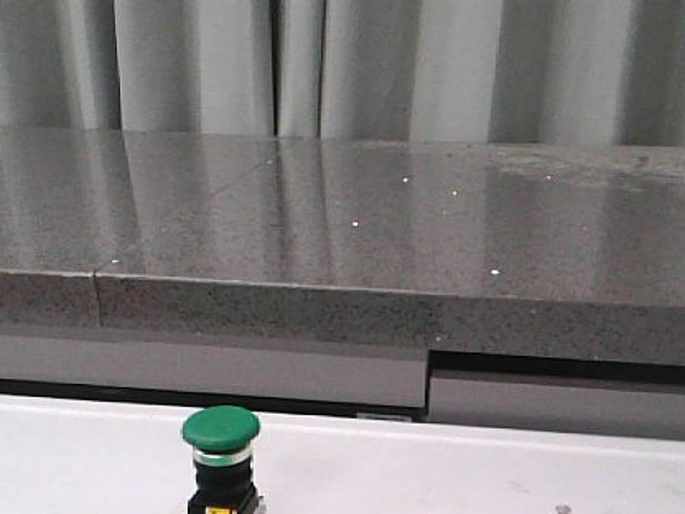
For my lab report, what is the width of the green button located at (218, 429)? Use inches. 1.4 in.
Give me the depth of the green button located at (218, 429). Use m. 0.391 m.
